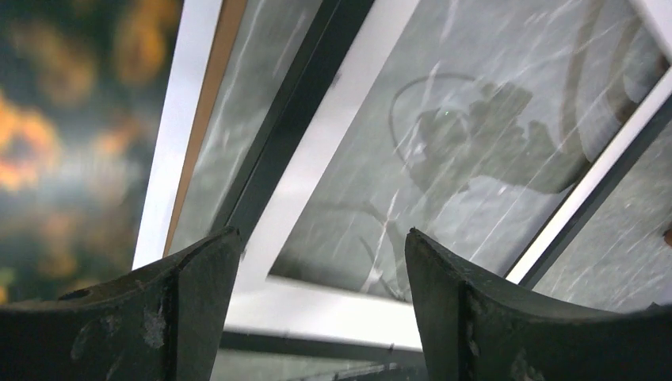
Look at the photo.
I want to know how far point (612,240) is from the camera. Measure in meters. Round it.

0.45 meters

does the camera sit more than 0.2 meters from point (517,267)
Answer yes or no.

yes

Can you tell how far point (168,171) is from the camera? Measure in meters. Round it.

0.21 meters

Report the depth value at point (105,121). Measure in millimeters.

184 millimeters

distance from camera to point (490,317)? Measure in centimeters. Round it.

7 centimeters

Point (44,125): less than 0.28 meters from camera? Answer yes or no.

yes

